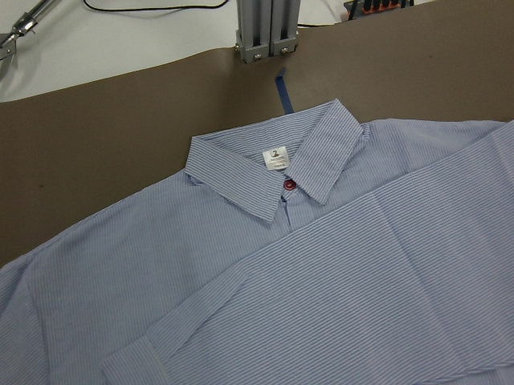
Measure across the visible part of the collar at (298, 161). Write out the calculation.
Actual size: about 15.8 cm
Opposite edges: (209, 185), (354, 147)
Apparent size = sqrt((354 - 209)^2 + (185 - 147)^2) = 150 px
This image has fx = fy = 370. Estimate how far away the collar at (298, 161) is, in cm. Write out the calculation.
Distance = focal length * actual size / apparent size = 370 * 15.8 / 150 = 39.0 cm
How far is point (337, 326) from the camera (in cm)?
33.4
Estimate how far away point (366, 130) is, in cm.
40.2
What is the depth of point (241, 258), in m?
0.360
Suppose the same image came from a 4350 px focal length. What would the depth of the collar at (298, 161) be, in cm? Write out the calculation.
Distance = focal length * actual size / apparent size = 4350 * 15.8 / 150 = 458.2 cm
